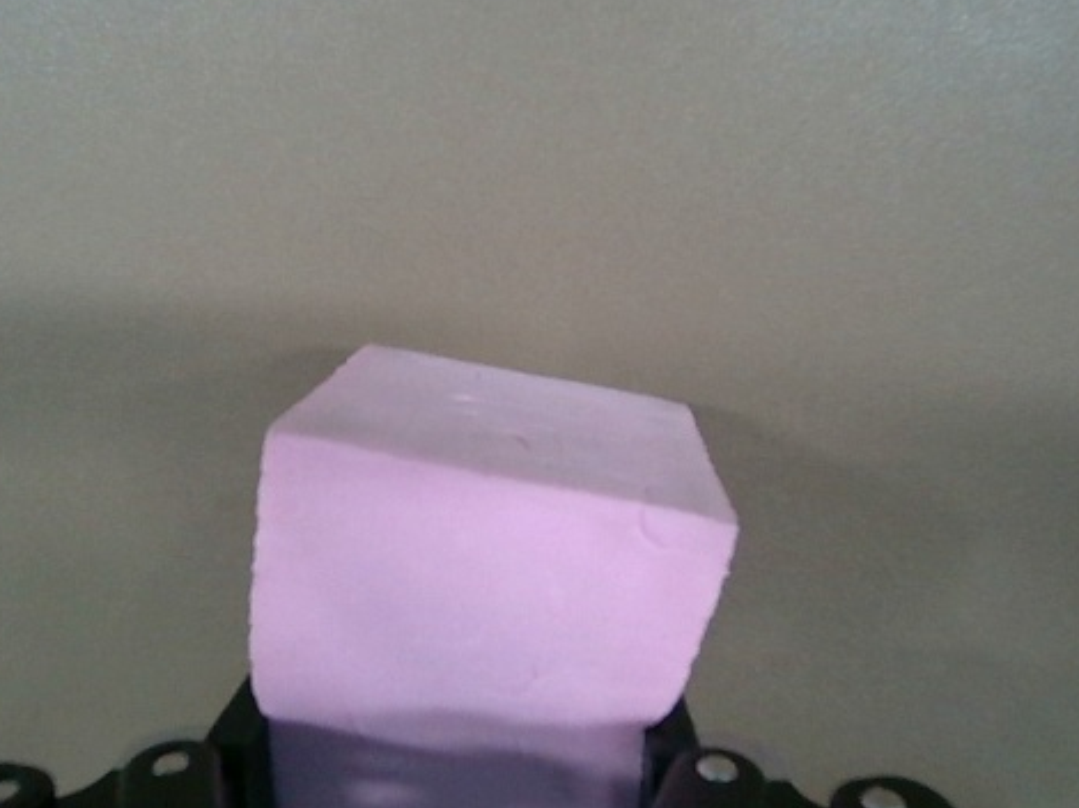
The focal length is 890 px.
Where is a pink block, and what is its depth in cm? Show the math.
Position in the image: (494, 549)
Opposite edges: (256, 567), (696, 650)
Size in pixels = √((696 − 256)² + (650 − 567)²) = 448 px
Physical size ≈ 6.1 cm
Depth = focal length × physical size / size in pixels = 890 × 6.1 / 448 = 12.1 cm
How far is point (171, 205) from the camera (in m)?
0.190
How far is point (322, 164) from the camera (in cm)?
18.6
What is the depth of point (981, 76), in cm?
17.4
